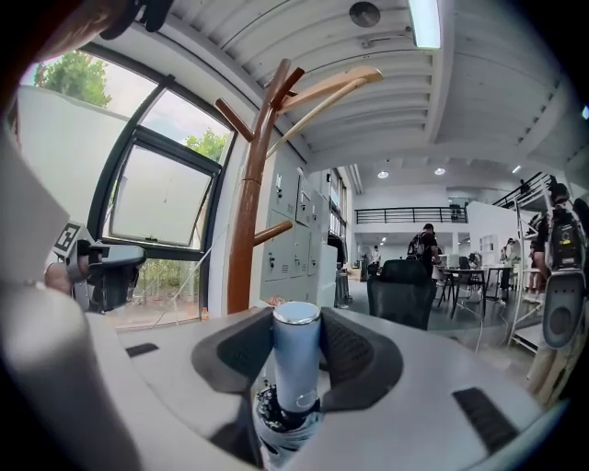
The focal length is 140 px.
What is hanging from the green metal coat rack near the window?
The rack is brown, not green.
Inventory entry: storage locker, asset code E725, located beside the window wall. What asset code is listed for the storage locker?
The storage locker's asset code is E725.
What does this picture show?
A wide-angle view of a bright, high-ceilinged workspace, with a light blue cylindrical cup between dark gripper jaws, a brown coat rack, lockers, windows and people in the background.
Hey, which is nearer the camera, the point at [315, 280] or the point at [293, 224]? Reply in plain English.
In this photo, of the point at [315, 280] and the point at [293, 224], the one closer to the camera is the point at [293, 224].
Does the camera see the point at [296, 367] from a shorter distance than the point at [224, 174]? (yes/no)
yes
what depth is the stand at [248, 212] at
Reply in plain English.
Relative to the camera, the stand at [248, 212] sits at a depth of 18.5 centimetres.
Please verify whether the lens is less than 7.9 centimetres from the point at [251, 146]. (yes/no)
no
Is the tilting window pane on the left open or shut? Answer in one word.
Open
